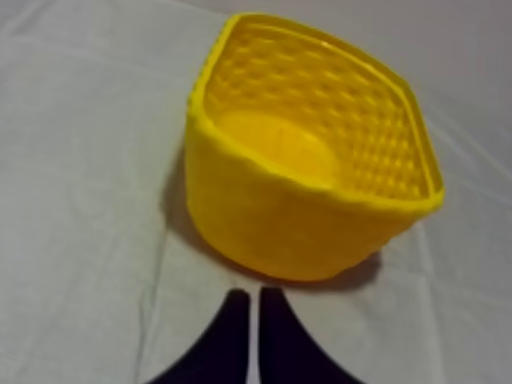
width of the yellow basket: 6.2 in
measured depth of the yellow basket: 10.0 in
